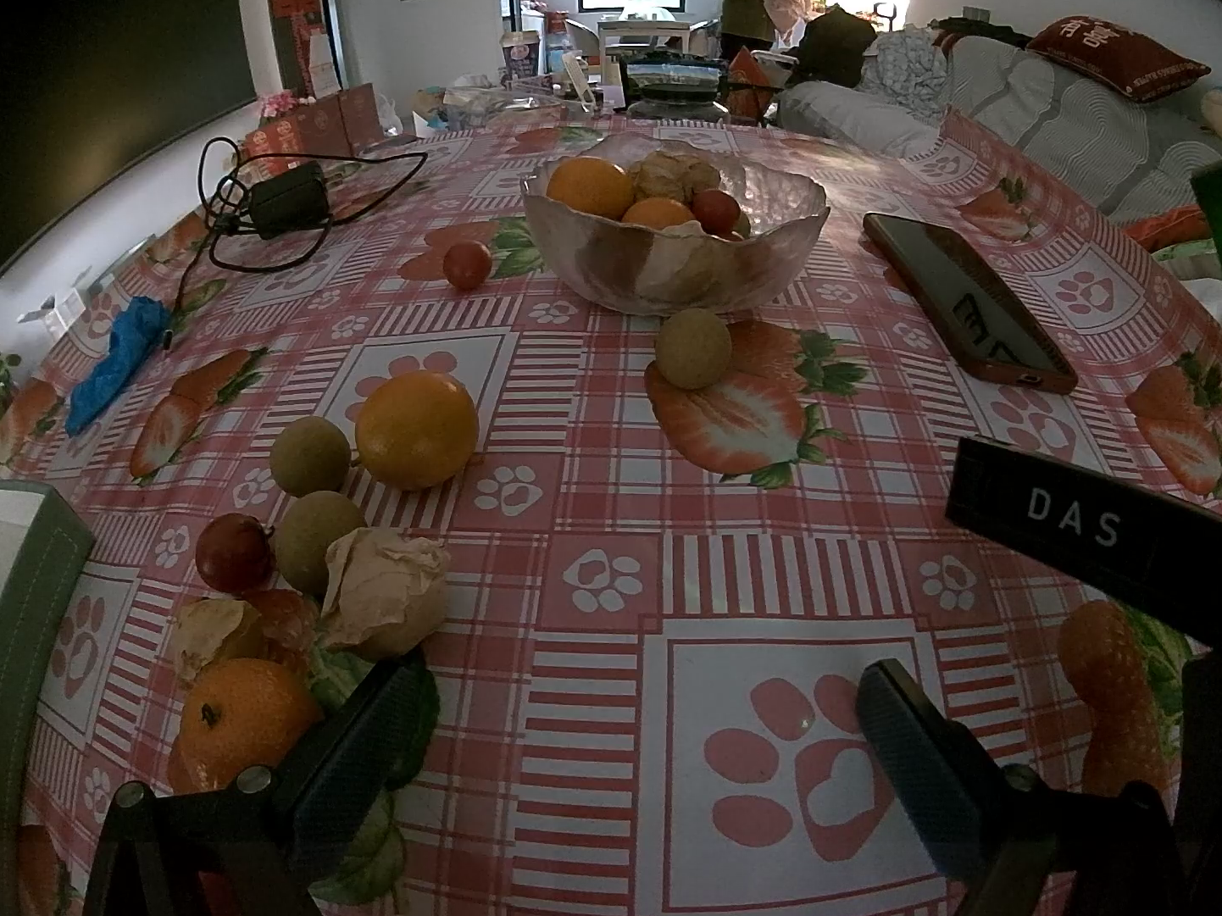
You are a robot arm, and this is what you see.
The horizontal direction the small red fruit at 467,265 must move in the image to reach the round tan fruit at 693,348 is right.
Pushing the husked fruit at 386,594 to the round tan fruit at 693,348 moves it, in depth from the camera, farther
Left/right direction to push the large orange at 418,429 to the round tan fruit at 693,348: right.
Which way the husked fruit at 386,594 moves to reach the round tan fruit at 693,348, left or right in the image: right.
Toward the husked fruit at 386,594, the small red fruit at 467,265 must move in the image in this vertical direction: down.
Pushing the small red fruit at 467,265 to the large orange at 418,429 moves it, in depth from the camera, closer
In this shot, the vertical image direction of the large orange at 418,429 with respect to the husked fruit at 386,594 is up.
